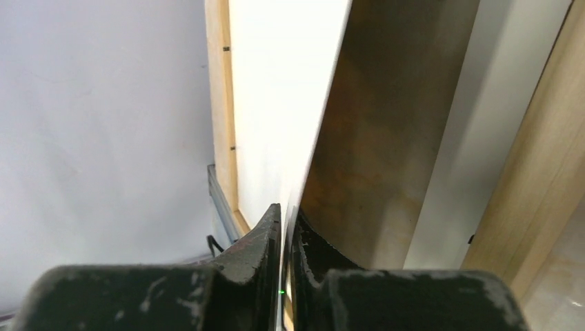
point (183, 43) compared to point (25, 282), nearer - point (183, 43)
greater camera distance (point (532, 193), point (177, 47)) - point (177, 47)
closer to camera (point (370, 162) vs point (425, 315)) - point (425, 315)
